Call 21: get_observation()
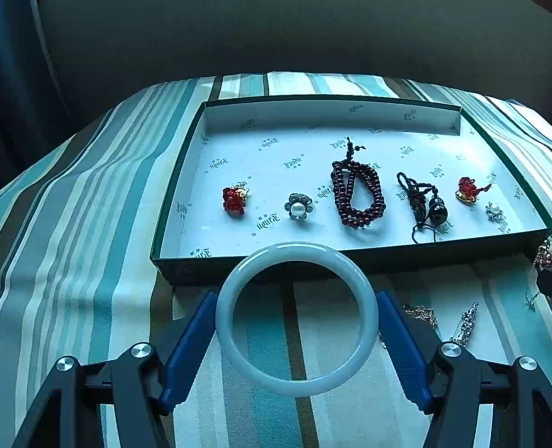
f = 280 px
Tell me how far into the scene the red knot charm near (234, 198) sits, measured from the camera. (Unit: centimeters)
22.3
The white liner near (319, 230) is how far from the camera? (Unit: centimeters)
21.6
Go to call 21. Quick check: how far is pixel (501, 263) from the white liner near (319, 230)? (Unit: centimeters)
16.5
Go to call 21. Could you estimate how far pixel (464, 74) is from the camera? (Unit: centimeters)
66.8
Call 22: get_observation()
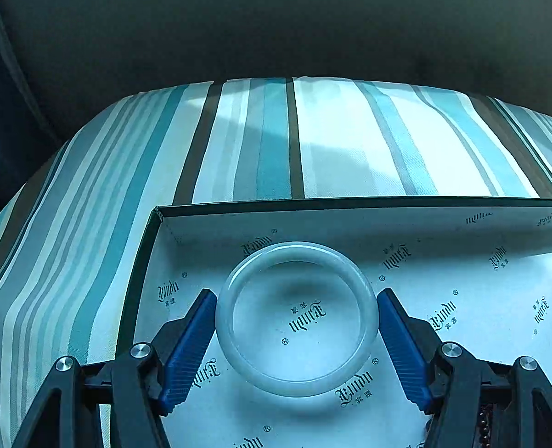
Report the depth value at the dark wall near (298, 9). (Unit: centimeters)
39.7
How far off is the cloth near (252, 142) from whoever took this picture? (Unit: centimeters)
23.5
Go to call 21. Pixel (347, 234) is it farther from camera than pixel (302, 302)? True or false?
True
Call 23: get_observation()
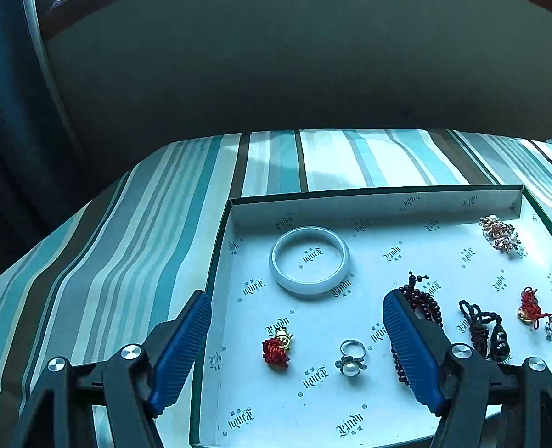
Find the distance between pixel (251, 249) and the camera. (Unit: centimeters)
26.5
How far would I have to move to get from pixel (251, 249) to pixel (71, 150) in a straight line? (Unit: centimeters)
67.6
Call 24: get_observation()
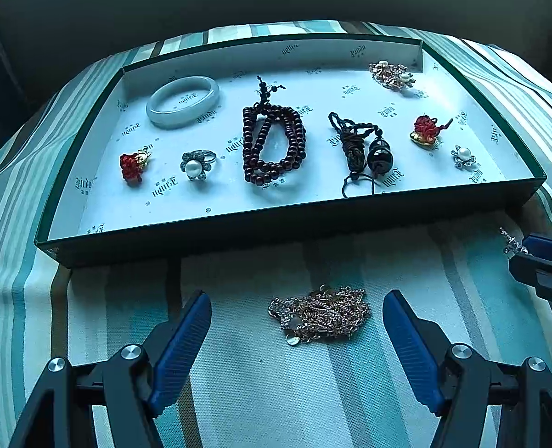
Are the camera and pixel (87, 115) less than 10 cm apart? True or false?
False
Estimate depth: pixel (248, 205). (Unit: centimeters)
16.7
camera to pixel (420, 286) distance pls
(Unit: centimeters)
13.4
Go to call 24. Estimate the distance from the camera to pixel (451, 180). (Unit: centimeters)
16.9
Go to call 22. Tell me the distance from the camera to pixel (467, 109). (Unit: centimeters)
25.4
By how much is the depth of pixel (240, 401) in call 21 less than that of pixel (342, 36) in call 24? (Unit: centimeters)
10.0
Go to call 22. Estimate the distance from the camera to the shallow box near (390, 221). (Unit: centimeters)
13.6
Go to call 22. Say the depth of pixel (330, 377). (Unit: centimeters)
10.5
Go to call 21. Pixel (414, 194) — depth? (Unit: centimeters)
22.2
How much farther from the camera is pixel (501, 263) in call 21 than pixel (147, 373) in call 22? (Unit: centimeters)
11.6
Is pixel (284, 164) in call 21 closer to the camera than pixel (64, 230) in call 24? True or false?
False
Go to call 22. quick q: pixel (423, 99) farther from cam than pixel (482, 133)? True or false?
True
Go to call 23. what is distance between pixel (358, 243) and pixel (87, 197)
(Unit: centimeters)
75.8
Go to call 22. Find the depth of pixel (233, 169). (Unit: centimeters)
21.6
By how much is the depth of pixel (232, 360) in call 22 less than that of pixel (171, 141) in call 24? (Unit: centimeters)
9.5
